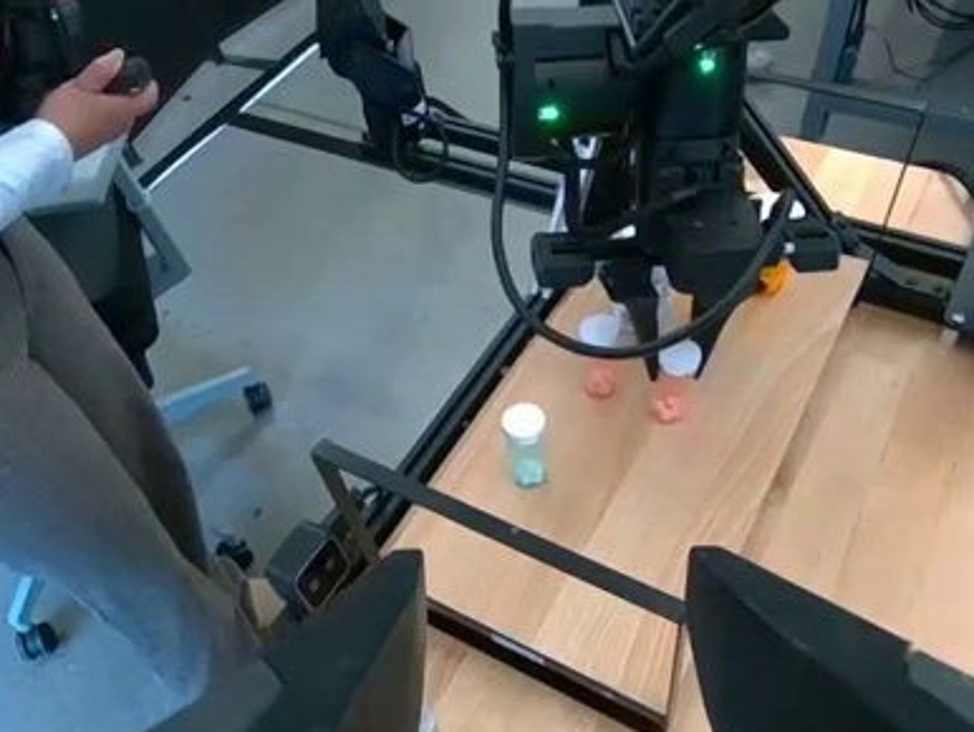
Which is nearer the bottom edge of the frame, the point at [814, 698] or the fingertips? The point at [814, 698].
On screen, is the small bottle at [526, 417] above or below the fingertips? Above.
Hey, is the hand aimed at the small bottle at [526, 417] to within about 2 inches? No.
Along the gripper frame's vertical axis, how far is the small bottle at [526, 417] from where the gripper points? Down: 4.2 inches.
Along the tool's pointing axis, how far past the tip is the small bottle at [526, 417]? 15.0 inches.
